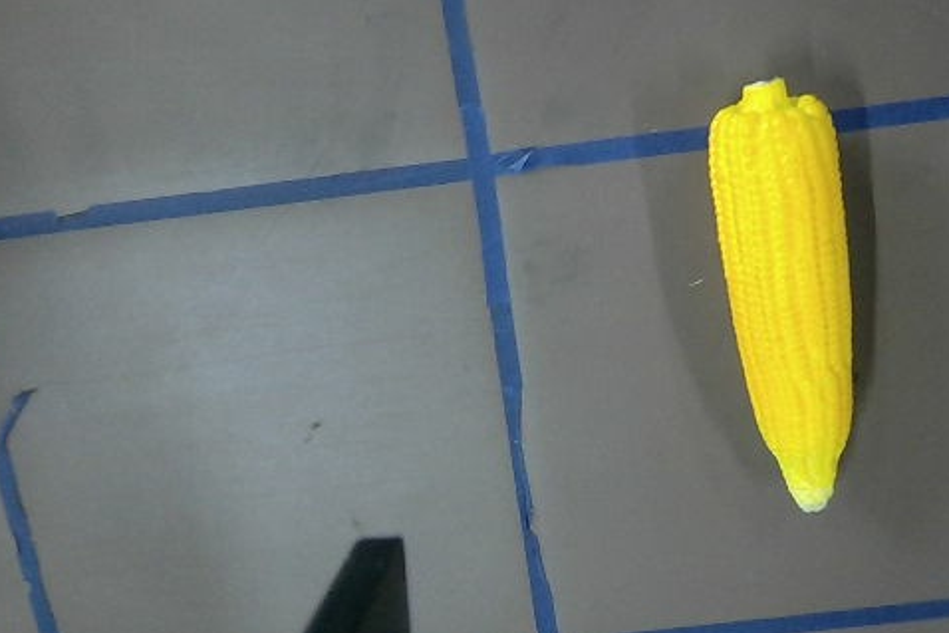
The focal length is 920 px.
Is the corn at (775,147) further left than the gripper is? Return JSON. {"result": false}
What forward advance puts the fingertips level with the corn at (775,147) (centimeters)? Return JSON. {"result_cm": 19.6}
